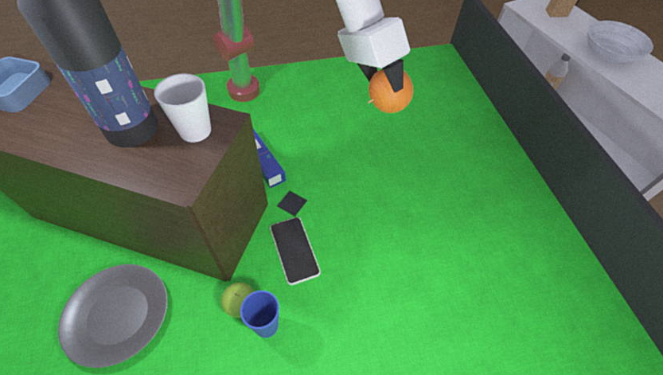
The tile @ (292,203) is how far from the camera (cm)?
94.4
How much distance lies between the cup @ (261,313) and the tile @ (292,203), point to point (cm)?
27.9
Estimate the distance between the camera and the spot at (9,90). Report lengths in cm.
70.6
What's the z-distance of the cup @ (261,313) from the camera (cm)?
77.4
